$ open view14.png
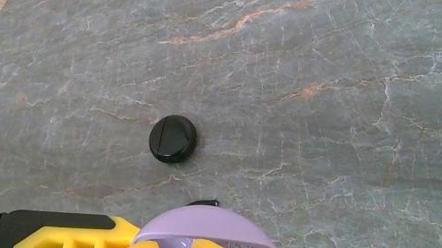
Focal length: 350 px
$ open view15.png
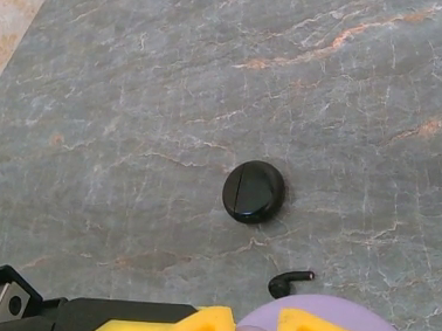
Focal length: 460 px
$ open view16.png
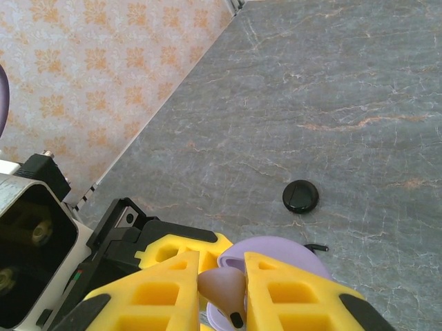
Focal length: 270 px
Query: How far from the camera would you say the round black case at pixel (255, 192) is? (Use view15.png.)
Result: About 0.338 metres from the camera.
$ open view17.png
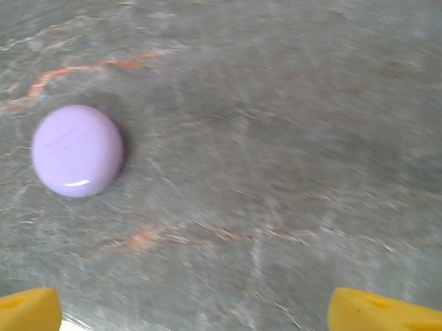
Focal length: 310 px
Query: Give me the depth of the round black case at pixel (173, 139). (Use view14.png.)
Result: I'd say 0.336 metres.
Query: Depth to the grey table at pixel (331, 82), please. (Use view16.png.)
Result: Roughly 0.465 metres.
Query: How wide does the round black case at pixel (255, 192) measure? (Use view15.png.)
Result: Probably around 0.049 metres.
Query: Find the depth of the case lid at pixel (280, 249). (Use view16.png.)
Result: Around 0.106 metres.
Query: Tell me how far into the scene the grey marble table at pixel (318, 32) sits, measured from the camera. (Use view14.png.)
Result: 0.337 metres, roughly.
